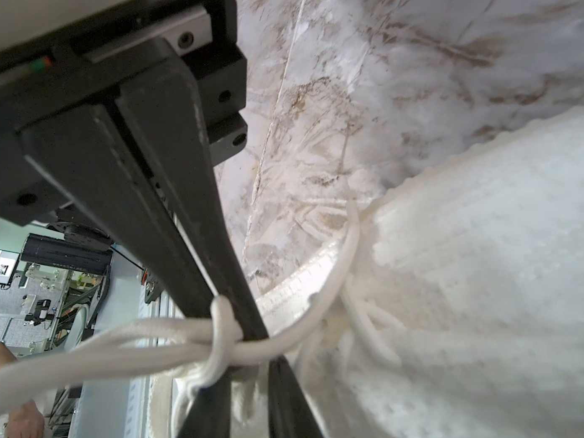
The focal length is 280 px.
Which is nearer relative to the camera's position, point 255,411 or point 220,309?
point 220,309

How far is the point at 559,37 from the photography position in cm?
11.9

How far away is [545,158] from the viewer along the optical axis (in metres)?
0.085

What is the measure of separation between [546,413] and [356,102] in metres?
0.160

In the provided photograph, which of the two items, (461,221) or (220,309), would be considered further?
(461,221)

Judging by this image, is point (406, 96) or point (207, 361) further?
point (406, 96)

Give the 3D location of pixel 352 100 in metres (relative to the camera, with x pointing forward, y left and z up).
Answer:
(0.191, -0.038, 0.073)

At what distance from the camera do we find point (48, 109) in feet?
0.179

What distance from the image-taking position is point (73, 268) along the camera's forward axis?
67.8 cm

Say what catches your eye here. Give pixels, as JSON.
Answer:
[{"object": "round white lace", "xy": [137, 340]}]

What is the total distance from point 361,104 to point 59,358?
0.186 m

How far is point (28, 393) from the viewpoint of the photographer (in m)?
0.054

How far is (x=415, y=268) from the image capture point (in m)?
0.097

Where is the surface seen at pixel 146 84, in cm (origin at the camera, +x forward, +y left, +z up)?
(6.1, 3.4, 2.9)

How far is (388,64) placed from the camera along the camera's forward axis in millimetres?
177

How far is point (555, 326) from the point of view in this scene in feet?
0.245

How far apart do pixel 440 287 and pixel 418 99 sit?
0.333 ft

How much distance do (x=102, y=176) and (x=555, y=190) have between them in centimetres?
11.1
